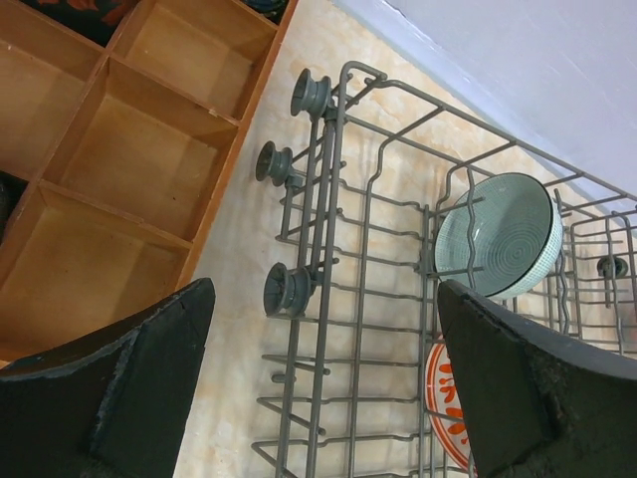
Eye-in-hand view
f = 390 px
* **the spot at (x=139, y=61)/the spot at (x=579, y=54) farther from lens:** the spot at (x=579, y=54)
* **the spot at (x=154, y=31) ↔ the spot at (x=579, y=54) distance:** 41 centimetres
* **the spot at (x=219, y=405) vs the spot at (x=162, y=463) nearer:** the spot at (x=162, y=463)
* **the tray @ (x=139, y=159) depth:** 26 centimetres
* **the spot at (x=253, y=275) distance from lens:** 29 centimetres
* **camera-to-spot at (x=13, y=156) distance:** 22 centimetres
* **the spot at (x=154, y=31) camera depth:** 28 centimetres
